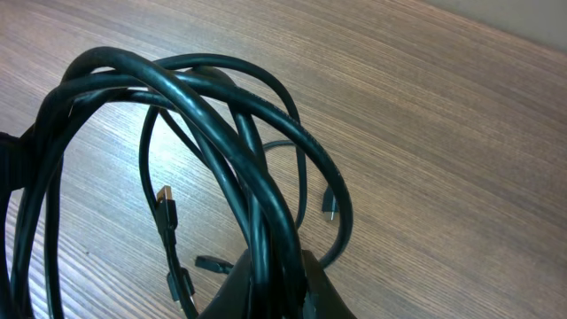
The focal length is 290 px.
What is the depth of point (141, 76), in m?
0.069
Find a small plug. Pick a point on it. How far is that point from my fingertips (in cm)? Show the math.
Where the fingertips would meet: at (280, 264), depth: about 9.5 cm
Small plug: at (330, 208), depth: about 32.2 cm
Ahead = object depth - fingertip depth = 32.2 - 9.5 = 22.7 cm
Right of the fingertips: about 5.5 cm
Down from the fingertips: about 2.1 cm
Total distance = sqrt(ahead^2 + right^2 + down^2) = sqrt(22.7^2 + 5.5^2 + 2.1^2) = 23.5 cm
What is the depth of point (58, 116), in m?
0.095
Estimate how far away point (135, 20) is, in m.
0.417
